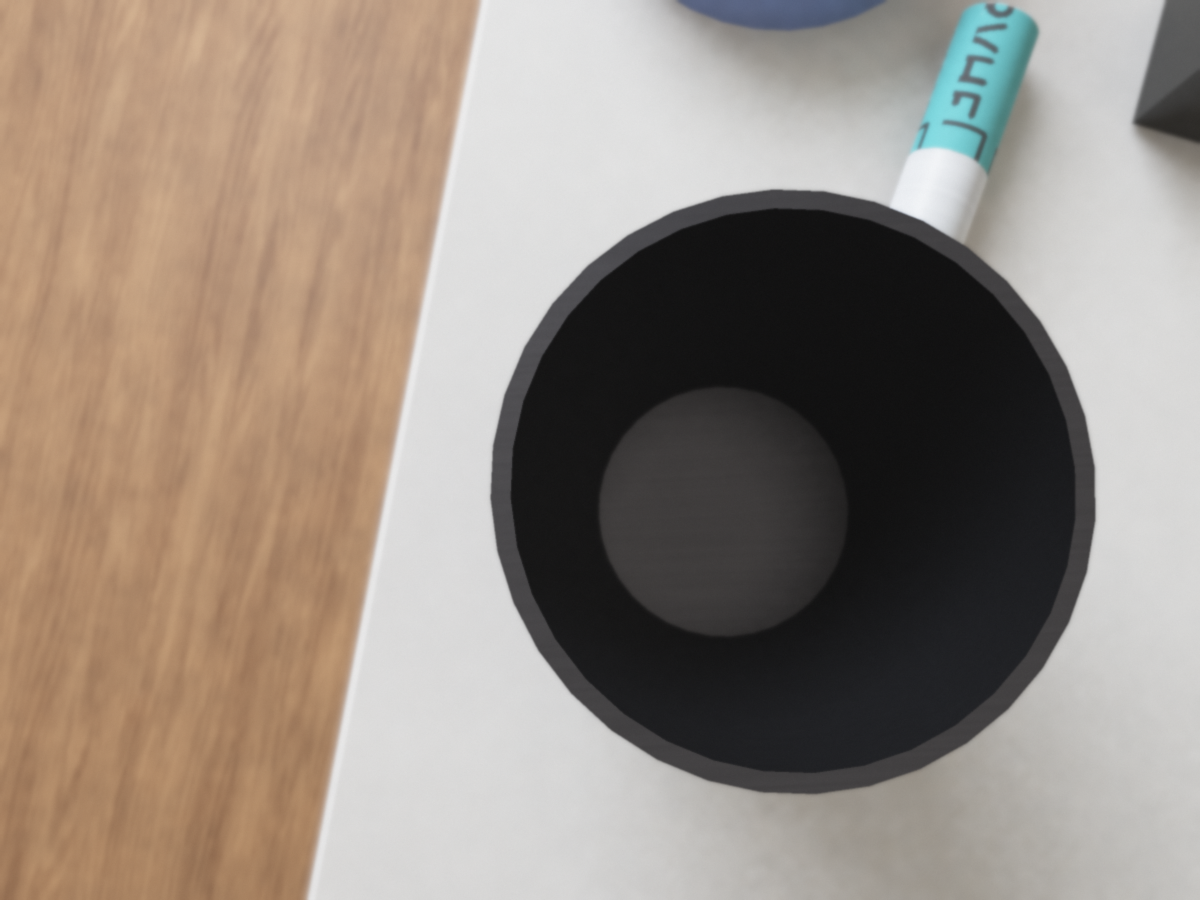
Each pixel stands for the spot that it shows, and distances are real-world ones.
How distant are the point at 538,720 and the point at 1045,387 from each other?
13.5cm

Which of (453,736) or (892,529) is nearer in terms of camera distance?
(892,529)

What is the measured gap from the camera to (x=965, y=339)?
0.574 ft

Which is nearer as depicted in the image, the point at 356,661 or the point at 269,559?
the point at 356,661

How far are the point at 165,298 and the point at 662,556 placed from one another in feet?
3.48

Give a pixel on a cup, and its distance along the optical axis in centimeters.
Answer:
(793, 491), 24.5 centimeters

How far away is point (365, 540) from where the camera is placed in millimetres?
1141

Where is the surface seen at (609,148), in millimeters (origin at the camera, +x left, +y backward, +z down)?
(-2, -258, -72)

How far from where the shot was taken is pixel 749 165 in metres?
0.26

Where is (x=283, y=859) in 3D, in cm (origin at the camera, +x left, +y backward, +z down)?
(32.6, -110.7, 42.1)

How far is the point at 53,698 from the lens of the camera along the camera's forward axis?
1123 millimetres

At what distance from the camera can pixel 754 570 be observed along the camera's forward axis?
244mm

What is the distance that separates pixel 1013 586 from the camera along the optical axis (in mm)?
169

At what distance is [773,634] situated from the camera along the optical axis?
0.773ft

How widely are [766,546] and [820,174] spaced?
90 millimetres

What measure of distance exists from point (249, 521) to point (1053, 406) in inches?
42.45

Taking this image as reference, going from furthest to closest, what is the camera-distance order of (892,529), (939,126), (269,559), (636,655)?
(269,559) → (939,126) → (892,529) → (636,655)

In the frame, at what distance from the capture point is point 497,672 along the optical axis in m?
0.24
